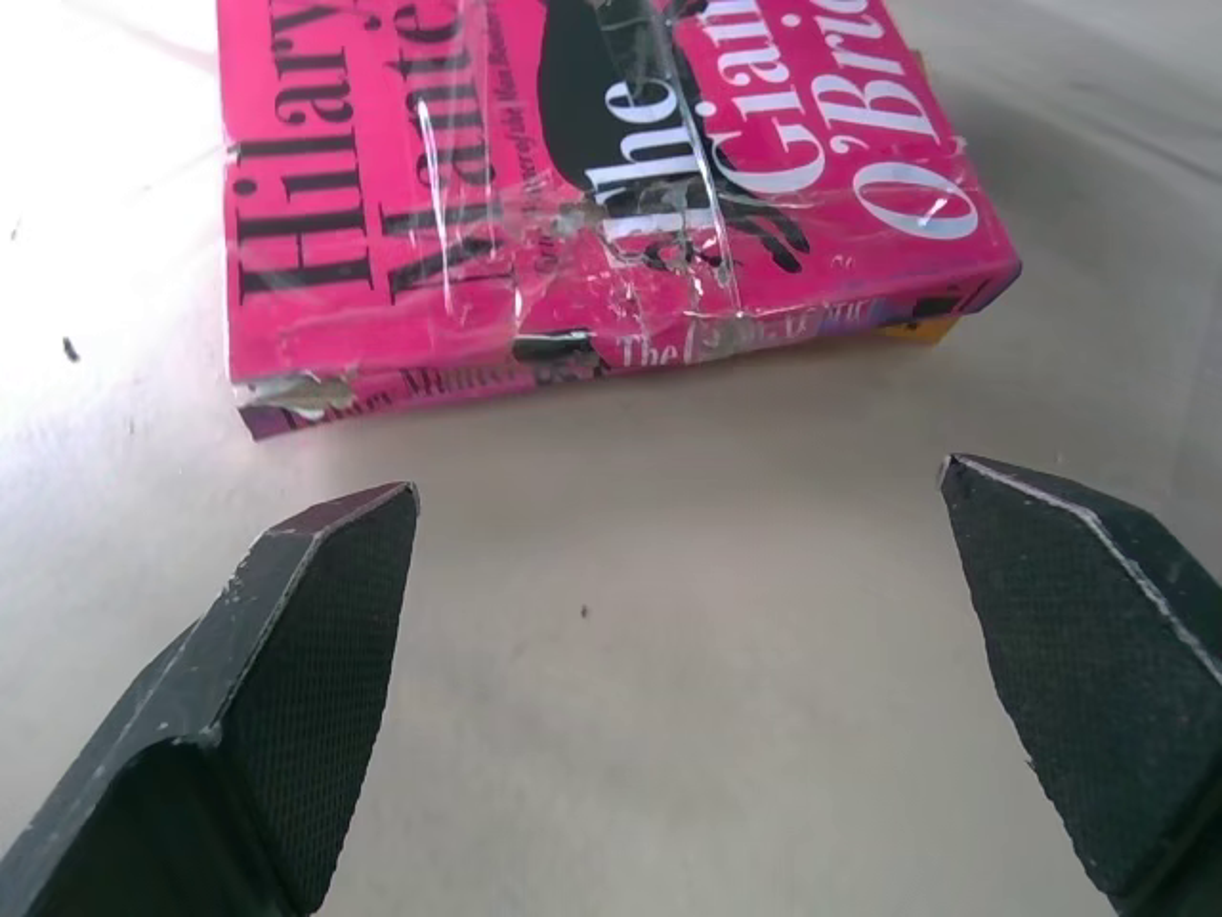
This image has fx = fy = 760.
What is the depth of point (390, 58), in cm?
21.6
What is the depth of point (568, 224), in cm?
19.5
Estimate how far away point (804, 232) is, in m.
0.20
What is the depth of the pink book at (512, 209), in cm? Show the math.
Real span ~ 20.7 cm
Edges: (225, 218), (984, 196)
Apparent span = sqrt((984 - 225)**2 + (218 - 196)**2) = 759 px
Distance = focal length * real span / apparent span = 760 * 20.7 / 759 = 20.7 cm
